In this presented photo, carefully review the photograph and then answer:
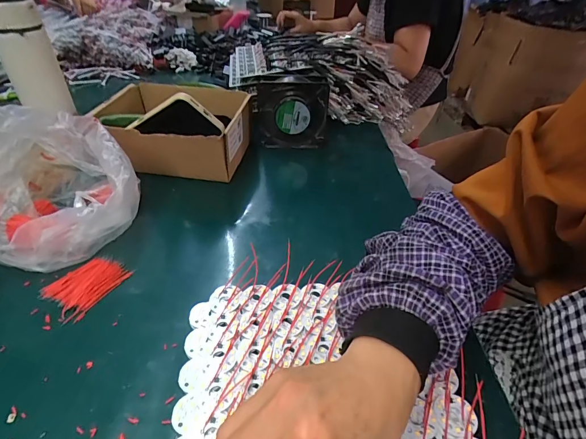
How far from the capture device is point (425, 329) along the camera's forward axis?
254mm

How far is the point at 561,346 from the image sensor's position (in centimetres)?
22.6

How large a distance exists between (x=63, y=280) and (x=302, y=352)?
276 mm

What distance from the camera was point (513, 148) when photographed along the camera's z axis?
28.2cm

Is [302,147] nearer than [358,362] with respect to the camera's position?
No

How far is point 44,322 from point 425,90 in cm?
115.9

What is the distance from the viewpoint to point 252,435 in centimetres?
19.7

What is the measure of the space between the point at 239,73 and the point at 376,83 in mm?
268

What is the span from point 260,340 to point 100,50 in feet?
3.17

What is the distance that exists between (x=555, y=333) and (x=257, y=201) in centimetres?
37.5

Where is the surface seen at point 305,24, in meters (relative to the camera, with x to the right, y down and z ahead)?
(0.043, -0.695, 1.218)

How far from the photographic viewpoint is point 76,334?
1.081 feet

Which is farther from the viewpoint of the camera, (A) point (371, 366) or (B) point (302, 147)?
(B) point (302, 147)

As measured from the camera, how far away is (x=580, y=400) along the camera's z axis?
205mm

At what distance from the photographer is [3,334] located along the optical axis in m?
0.33

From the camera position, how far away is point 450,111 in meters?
2.48

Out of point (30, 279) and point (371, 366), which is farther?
point (30, 279)

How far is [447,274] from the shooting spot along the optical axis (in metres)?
0.27

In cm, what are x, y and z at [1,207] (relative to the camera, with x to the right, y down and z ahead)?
(-35.0, -1.5, 41.1)

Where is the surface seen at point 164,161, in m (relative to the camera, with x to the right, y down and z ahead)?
(-0.194, -0.087, 0.518)

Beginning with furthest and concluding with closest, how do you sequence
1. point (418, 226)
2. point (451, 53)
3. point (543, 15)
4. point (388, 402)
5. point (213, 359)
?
point (543, 15)
point (451, 53)
point (418, 226)
point (213, 359)
point (388, 402)

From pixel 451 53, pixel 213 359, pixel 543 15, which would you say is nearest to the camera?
pixel 213 359

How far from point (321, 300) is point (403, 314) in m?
0.10
